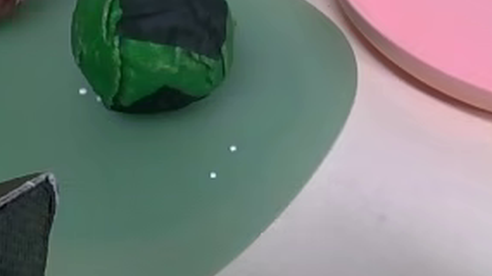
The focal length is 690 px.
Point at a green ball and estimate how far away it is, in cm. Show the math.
Pixel: (151, 19)
Endpoints: (71, 32), (232, 32)
Apparent span = 232 - 71 = 161 px
Real span ≈ 5.7 cm
Depth = focal length · real span / apparent span = 690 · 5.7 / 161 = 24.4 cm
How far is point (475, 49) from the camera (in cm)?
30.8
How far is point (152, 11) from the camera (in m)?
0.230
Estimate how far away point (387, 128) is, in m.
0.275
